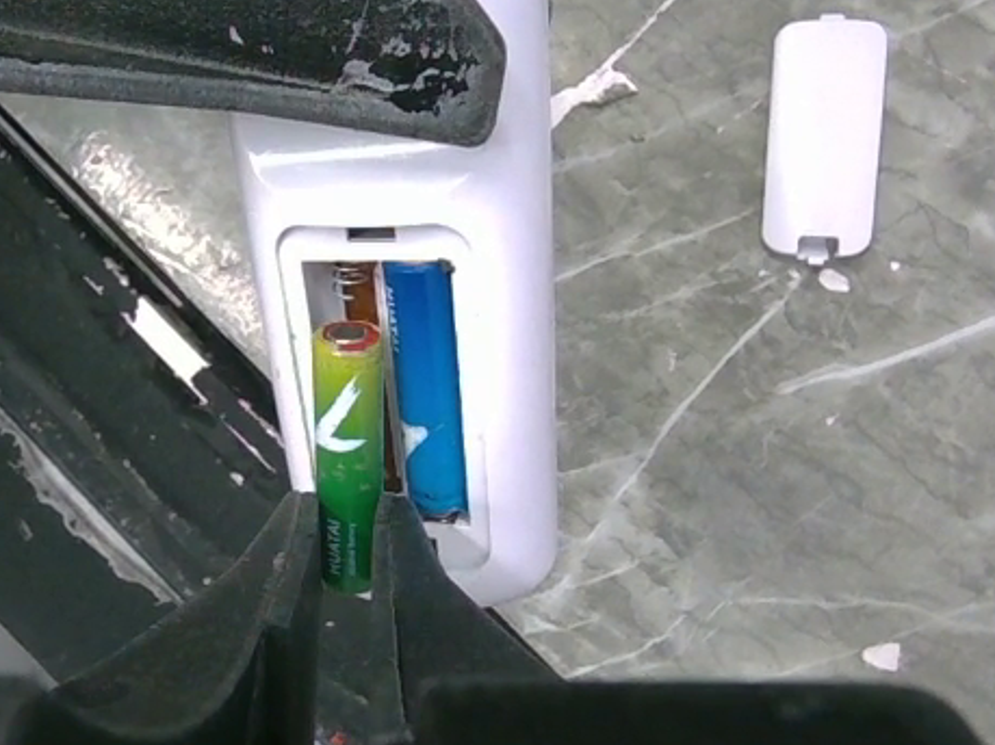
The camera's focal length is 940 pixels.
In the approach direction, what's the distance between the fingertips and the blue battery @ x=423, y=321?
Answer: 0.011 m forward.
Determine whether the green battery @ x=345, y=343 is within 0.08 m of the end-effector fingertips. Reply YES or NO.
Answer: YES.
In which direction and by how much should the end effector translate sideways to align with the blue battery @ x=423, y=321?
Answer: Probably 0.011 m to the right.
